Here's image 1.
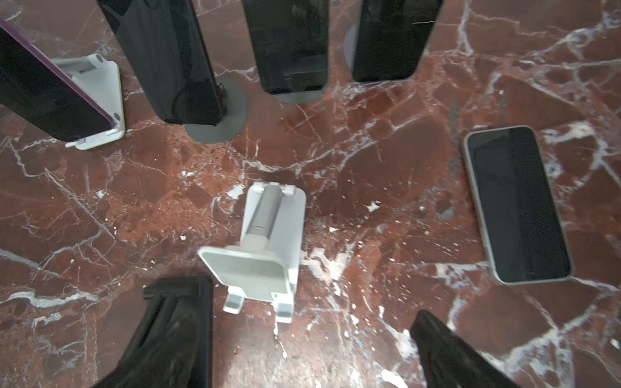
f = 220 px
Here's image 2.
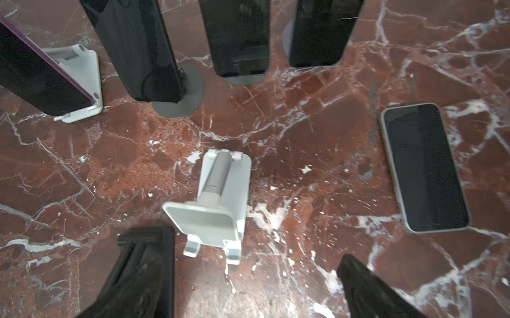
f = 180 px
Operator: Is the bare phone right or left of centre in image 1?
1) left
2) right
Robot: 2
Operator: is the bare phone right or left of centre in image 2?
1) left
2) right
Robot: 2
